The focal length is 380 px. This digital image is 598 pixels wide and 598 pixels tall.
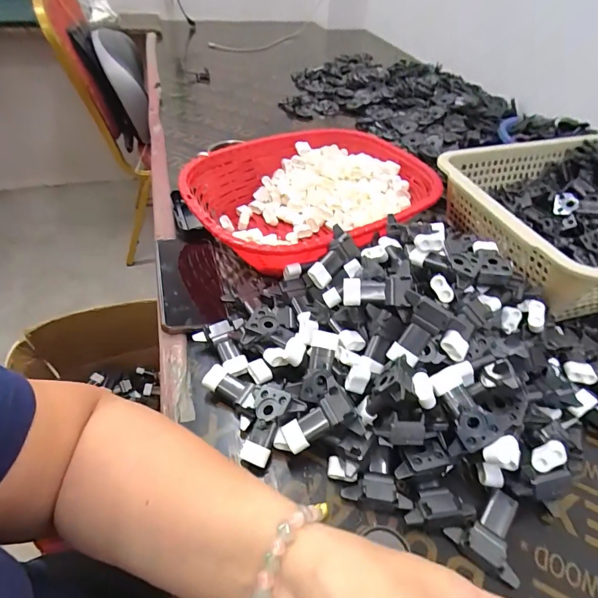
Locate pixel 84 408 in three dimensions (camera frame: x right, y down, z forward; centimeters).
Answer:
(-17.4, 8.9, 31.1)

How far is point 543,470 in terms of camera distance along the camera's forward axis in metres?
0.304

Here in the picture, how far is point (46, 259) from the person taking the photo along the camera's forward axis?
5.014 feet

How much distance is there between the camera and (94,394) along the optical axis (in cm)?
33.0

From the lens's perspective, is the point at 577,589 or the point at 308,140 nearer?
the point at 577,589

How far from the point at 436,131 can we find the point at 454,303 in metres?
0.568

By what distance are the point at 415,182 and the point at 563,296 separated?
0.265 meters

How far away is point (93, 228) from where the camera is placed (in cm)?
154.9

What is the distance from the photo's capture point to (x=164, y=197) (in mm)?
611

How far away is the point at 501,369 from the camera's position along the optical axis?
32.0 cm

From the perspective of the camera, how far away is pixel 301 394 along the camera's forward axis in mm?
353

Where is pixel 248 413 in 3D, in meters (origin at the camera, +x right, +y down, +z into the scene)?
(-0.048, 0.109, 0.364)

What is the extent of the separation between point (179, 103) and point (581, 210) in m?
0.884

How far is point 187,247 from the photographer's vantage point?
0.611 metres

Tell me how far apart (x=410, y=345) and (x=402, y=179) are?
0.338 metres

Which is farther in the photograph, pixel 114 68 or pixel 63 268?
pixel 63 268

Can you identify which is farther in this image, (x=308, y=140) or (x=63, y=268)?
(x=63, y=268)

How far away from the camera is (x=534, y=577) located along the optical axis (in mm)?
297

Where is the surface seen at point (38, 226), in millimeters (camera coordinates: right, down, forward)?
(-1072, -297, 1577)

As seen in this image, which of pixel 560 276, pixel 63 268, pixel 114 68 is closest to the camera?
pixel 560 276

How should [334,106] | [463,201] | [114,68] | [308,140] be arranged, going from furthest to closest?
[114,68], [334,106], [308,140], [463,201]

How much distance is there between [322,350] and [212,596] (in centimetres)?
20.4

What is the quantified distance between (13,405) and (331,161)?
0.546 meters
